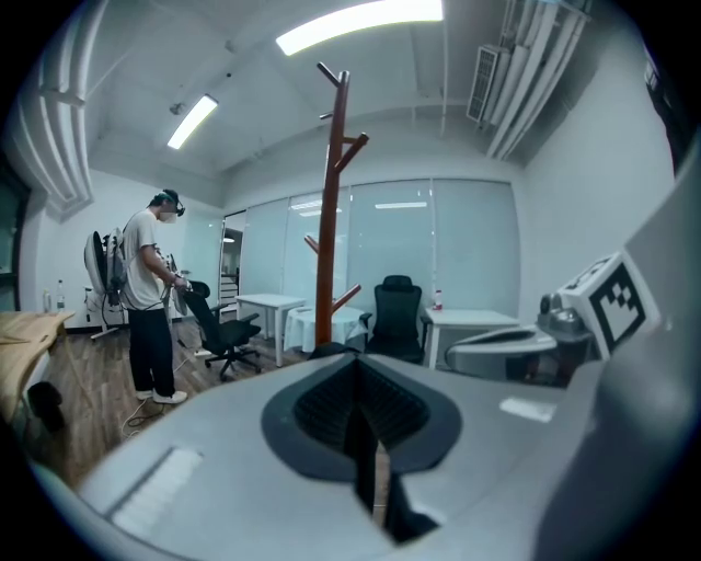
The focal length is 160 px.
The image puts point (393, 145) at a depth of 205 centimeters.
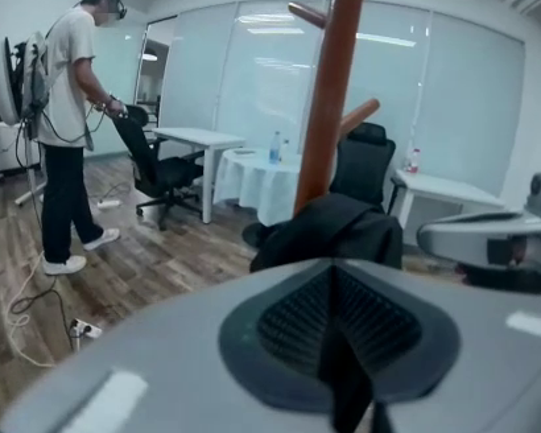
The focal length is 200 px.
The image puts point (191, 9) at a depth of 189 centimeters.
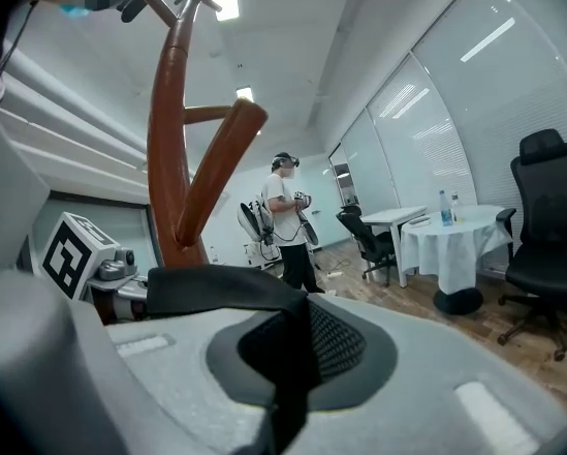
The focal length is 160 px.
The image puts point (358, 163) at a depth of 257 centimeters.
